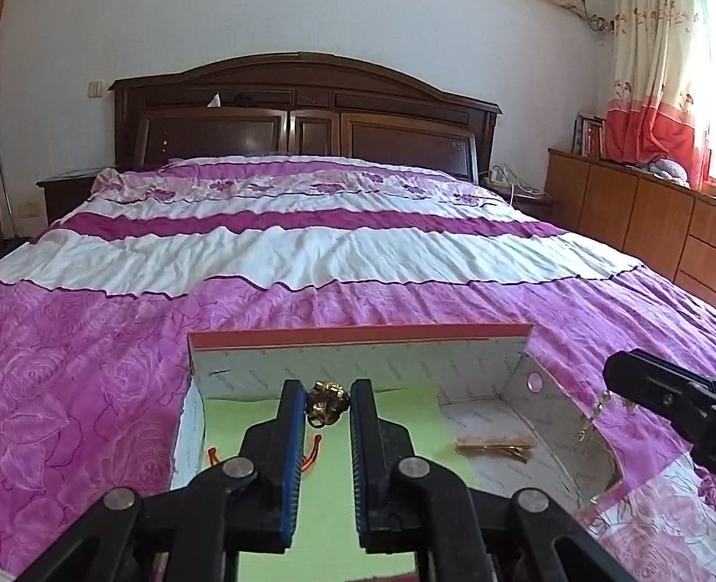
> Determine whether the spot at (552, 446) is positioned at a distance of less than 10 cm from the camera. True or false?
false
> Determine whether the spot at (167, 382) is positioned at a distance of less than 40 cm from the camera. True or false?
true
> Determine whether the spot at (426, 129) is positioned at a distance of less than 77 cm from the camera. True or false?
false
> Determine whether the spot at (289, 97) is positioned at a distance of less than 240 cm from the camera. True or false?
true
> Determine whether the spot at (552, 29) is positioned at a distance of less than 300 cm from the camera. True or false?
true
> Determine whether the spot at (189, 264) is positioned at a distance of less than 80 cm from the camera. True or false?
true
